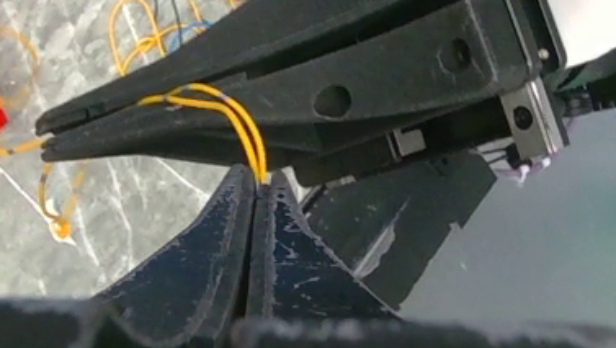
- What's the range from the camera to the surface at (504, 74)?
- Approximately 155 millimetres.
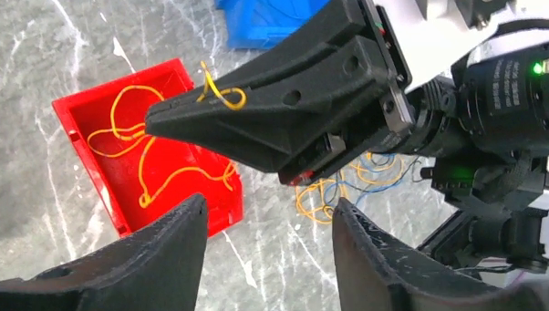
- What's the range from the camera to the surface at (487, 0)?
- Approximately 144 millimetres.
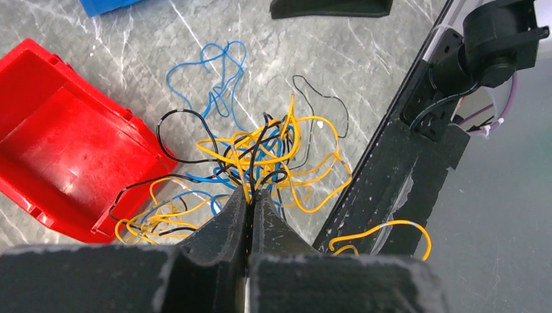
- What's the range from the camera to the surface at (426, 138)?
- Approximately 456 millimetres.
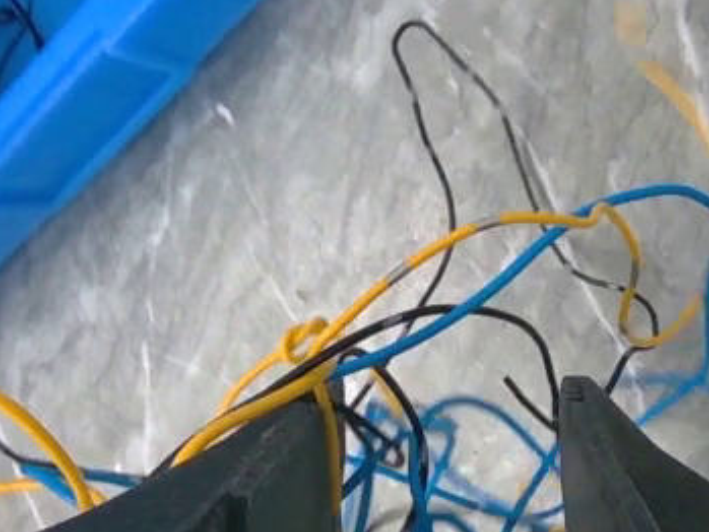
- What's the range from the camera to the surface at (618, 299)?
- Approximately 220 millimetres.
